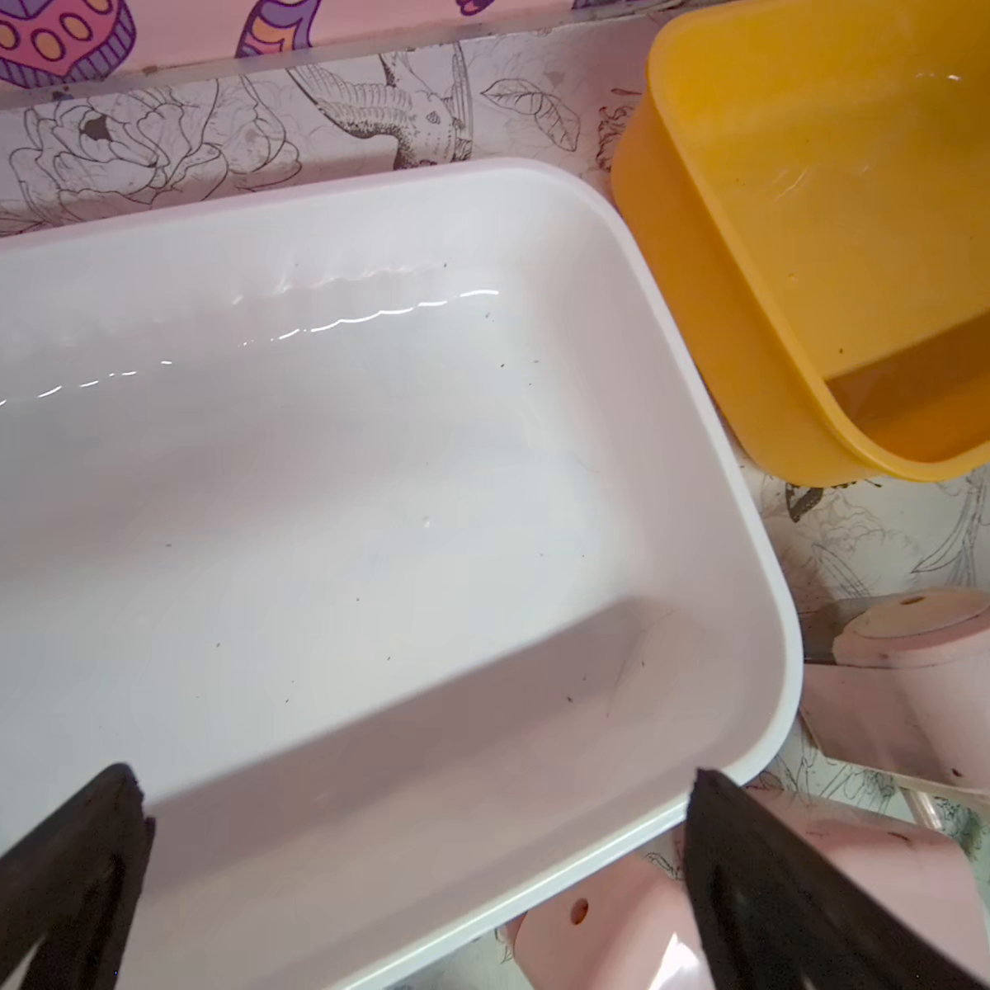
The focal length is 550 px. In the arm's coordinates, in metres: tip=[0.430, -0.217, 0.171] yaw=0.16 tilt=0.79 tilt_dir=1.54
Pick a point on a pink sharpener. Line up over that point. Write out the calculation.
Pink sharpener: pixel (936, 685)
Where the gripper would land: (352, 723)
Gap right in the image ~ 0.213 m
Gap up in the image ~ 0.013 m
Image right, in the arm's axes = (cos(yaw), sin(yaw)) = (cos(0.16), sin(0.16)) = (0.987, 0.159)
Image up, in the arm's axes = (-sin(yaw), cos(yaw)) = (-0.159, 0.987)
Move = gap right * image right + gap up * image up = 0.213 * (0.987, 0.159) + 0.013 * (-0.159, 0.987) = (0.208, 0.047) m
Target = tip + move = (0.430, -0.217) + (0.208, 0.047) = (0.638, -0.170) m
Length of the move = sqrt(0.208**2 + 0.047**2) = 0.213 m
Lined up to begin with (within 0.02 m)? 0.213 >= 0.02, so no
